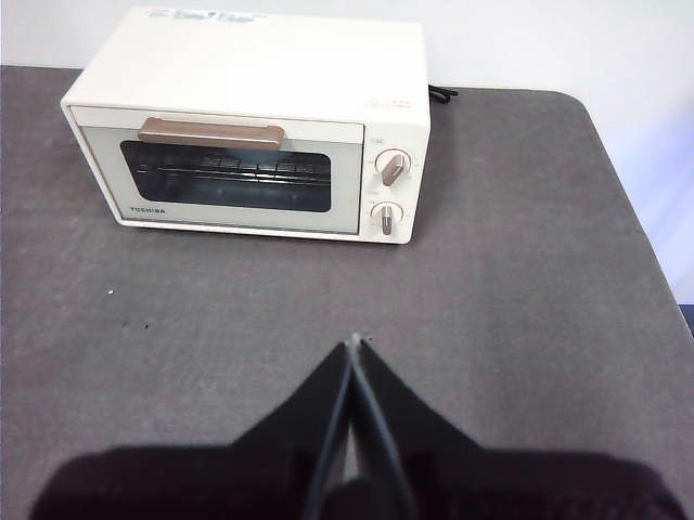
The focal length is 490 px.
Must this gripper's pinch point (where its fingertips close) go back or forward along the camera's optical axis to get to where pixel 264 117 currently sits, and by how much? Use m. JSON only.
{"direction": "forward", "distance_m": 0.337}

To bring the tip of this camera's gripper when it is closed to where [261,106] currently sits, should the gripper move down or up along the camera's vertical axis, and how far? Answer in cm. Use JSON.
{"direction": "up", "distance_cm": 17.3}

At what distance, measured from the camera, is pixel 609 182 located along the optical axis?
0.75 metres

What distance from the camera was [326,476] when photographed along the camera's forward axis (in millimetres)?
89

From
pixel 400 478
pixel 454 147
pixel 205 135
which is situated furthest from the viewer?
pixel 454 147

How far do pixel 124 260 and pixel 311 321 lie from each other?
0.24 meters

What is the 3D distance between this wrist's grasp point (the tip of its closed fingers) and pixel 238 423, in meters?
0.39

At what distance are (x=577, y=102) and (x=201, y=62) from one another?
2.210ft

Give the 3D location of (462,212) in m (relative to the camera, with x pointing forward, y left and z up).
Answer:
(0.690, -0.151, 0.064)

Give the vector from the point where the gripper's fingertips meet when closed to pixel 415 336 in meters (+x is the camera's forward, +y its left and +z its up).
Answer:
(0.425, -0.069, -0.064)

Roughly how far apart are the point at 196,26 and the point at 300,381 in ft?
1.38

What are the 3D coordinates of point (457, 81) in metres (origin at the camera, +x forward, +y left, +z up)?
(0.888, -0.183, 0.320)

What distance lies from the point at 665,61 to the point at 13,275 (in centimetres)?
103.4

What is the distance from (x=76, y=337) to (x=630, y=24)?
918 mm

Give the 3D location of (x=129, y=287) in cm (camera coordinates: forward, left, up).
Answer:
(57.4, 26.4, -3.4)

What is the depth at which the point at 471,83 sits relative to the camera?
0.89m

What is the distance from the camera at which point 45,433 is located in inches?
18.31

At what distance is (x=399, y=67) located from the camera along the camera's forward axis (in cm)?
53.1

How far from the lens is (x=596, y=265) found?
2.103ft

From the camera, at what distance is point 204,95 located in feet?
1.58

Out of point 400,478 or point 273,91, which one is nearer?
point 400,478

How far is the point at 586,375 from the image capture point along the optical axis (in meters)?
0.54

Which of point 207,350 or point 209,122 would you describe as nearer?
point 209,122

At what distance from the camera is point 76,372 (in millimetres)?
506

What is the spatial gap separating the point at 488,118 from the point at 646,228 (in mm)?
611

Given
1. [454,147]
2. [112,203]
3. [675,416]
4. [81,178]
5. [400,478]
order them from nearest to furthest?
[400,478], [675,416], [112,203], [81,178], [454,147]

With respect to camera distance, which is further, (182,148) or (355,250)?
(355,250)
